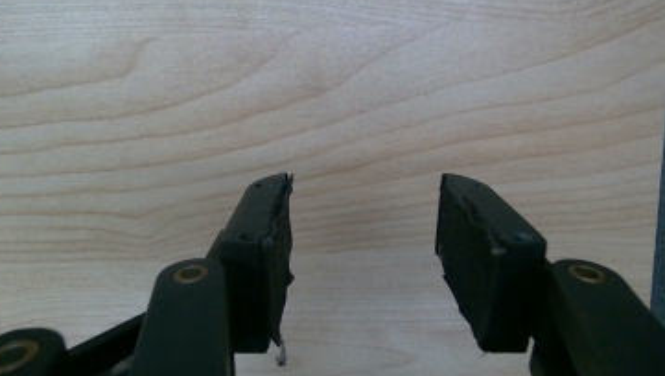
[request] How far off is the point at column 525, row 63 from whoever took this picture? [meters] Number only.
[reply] 0.151
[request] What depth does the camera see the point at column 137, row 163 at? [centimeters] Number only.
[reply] 15.3
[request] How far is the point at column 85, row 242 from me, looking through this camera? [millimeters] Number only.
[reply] 158
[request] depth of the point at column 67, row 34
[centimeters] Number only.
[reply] 14.5
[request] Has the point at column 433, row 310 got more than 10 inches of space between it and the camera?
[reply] No.
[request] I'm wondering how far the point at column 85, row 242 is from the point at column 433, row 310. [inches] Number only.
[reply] 5.6
